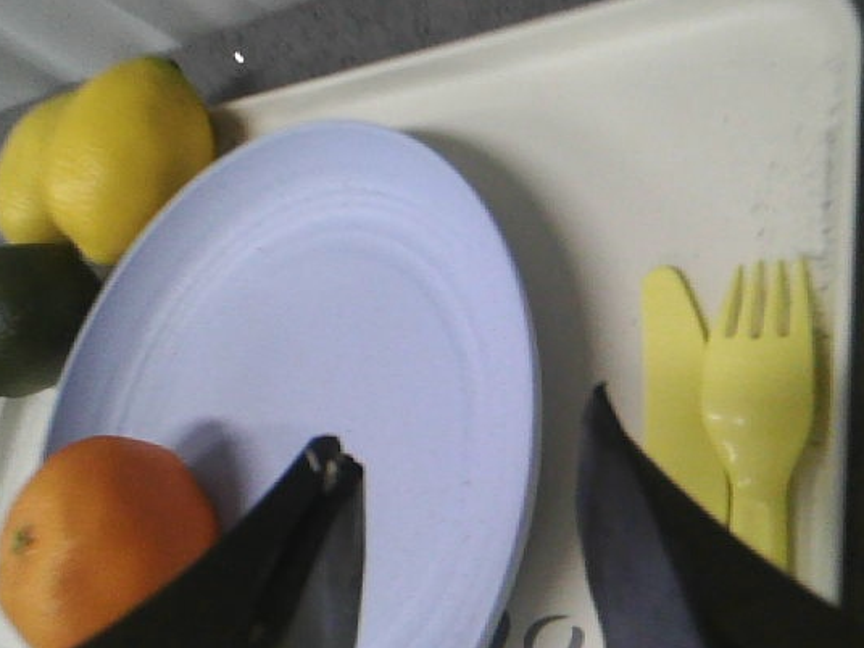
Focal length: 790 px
Input: How far is the orange located at (112, 516) in front of your fingers, counting only the gripper's forward direction (millimetres)? Spell it out.
Output: ninety-eight millimetres
Input: Is the fingertip distance to the plate located at (328, 286) shorter than 300 millimetres? Return a boolean.
Output: true
Input: How far sideways must you move the gripper to be aligned with the orange located at (112, 516) (millimetres)? Spell it out.
Output: left: one hundred four millimetres
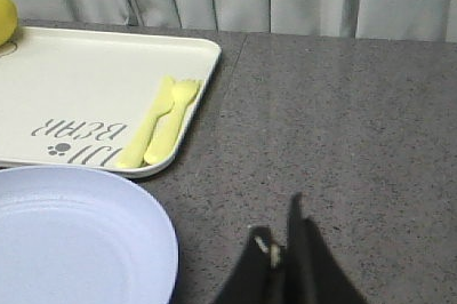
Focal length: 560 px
Input: How far is the plate located at (45, 264) in front of your fingers, counting only the gripper's forward direction (millimetres)? Spell it out.
Output: two hundred thirty-seven millimetres
Input: How far sideways must you move the gripper to be aligned with the plate located at (45, 264) (millimetres)? Spell it out.
Output: left: one hundred sixty-six millimetres
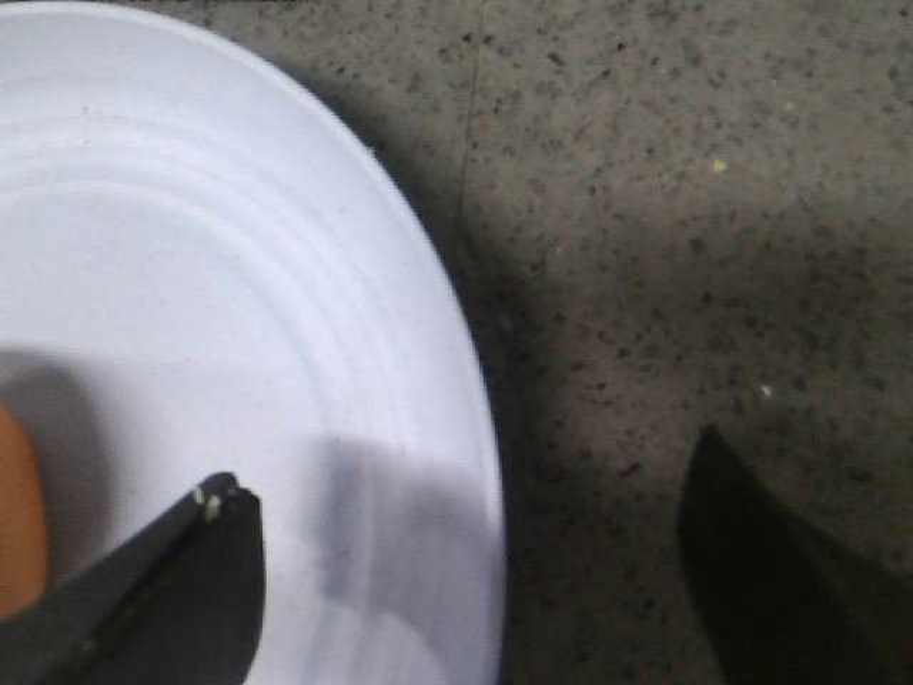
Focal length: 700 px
Input: How far is the plate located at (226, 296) in front of your fingers, counting only the gripper's forward direction (millimetres)? Spell it out.
Output: fifty-seven millimetres
Input: How far sideways must you move the gripper to be aligned with the plate (millimetres)? Spell it out.
Output: left: fifty-six millimetres
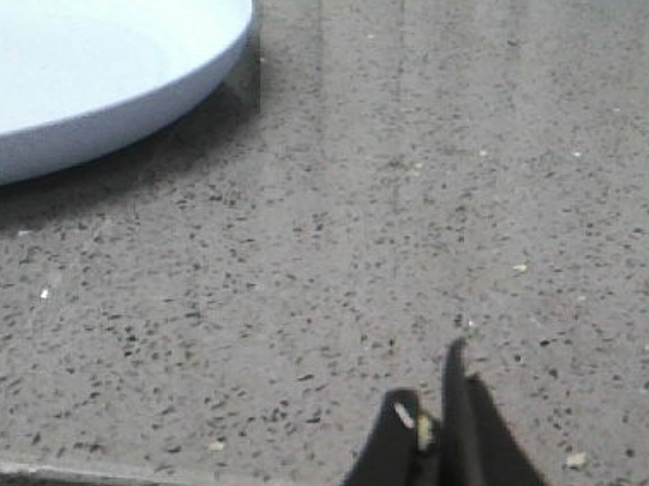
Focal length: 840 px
Input: How far is the plate located at (38, 52) in front of your fingers, counting only the gripper's forward direction (millimetres)? Spell it out.
Output: two hundred sixty-seven millimetres
Input: How far sideways must you move the gripper to be aligned with the plate located at (38, 52) (millimetres)? Spell it out.
Output: left: one hundred sixty-nine millimetres
